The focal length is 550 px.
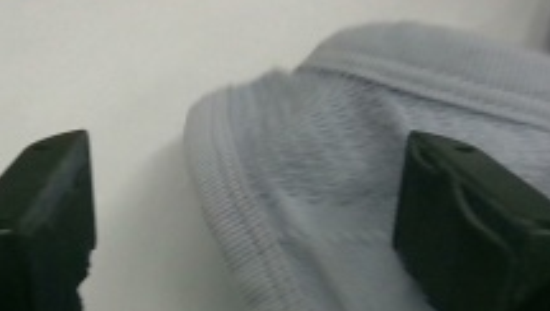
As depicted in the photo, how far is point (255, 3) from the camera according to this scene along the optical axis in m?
0.23

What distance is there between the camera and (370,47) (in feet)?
0.51

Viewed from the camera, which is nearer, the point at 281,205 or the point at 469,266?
the point at 469,266

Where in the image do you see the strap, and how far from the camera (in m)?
(278, 179), 0.144 m

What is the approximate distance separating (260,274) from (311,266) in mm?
12

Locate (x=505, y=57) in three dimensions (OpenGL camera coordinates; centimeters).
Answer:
(6.0, 2.6, -15.5)

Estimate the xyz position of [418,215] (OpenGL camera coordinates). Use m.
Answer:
(0.025, -0.011, -0.101)

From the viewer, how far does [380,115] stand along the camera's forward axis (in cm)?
14.6

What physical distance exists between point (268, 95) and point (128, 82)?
6.6 cm

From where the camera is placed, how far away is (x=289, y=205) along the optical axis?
141 millimetres

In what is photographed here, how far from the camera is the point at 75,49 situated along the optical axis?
0.21 metres

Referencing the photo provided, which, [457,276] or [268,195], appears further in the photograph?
[268,195]

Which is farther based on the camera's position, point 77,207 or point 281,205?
point 281,205

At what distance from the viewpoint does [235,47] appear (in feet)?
0.71

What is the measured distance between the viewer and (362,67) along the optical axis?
0.15 m

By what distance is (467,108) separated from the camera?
0.490 feet

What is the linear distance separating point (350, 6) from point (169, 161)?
0.341ft

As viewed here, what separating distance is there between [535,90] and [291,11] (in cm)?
10.8
